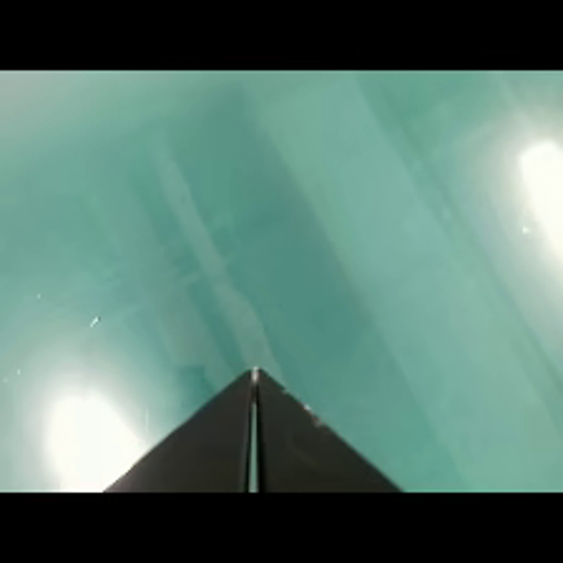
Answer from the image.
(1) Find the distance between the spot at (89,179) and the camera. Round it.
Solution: about 46 cm
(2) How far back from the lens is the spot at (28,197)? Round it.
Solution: about 45 cm
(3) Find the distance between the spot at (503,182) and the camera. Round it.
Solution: about 46 cm
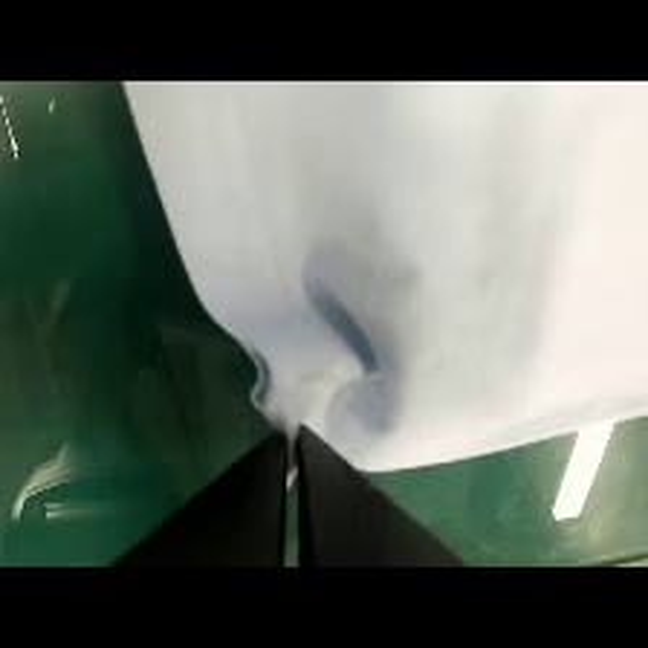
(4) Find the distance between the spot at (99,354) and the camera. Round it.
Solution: about 15 cm
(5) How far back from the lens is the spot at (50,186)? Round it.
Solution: about 13 cm
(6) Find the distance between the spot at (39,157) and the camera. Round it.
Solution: about 13 cm
